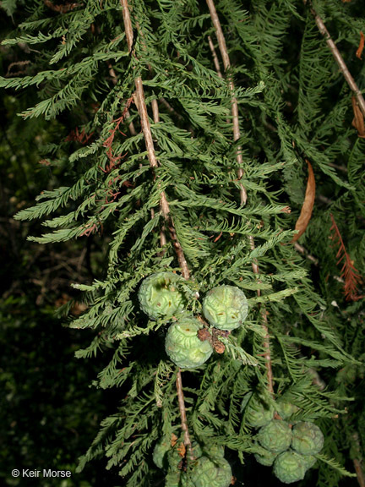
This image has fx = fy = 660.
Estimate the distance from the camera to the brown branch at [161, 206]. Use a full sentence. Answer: The photo places the brown branch at [161, 206] at a depth of 35.9 centimeters.
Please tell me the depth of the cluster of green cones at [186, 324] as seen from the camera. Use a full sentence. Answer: The cluster of green cones at [186, 324] lies at roughly 33.5 centimeters from the camera.
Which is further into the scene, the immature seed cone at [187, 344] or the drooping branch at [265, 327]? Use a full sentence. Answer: Between the immature seed cone at [187, 344] and the drooping branch at [265, 327], the greater distance from the camera belongs to the drooping branch.
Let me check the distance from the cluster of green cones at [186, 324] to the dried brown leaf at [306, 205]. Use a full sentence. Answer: The real-world distance between the cluster of green cones at [186, 324] and the dried brown leaf at [306, 205] is approximately 16.7 centimeters.
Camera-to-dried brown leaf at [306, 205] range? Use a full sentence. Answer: In camera coordinates, the dried brown leaf at [306, 205] has a depth of 46.2 centimeters.
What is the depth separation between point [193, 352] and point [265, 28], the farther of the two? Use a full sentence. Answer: Seen from the camera, point [265, 28] lies further off than point [193, 352] by about 14.1 centimeters.
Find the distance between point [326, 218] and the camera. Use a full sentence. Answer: The estimated depth of point [326, 218] from the camera is 49.4 centimeters.
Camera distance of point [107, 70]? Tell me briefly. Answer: The depth of point [107, 70] is 46.3 centimeters.
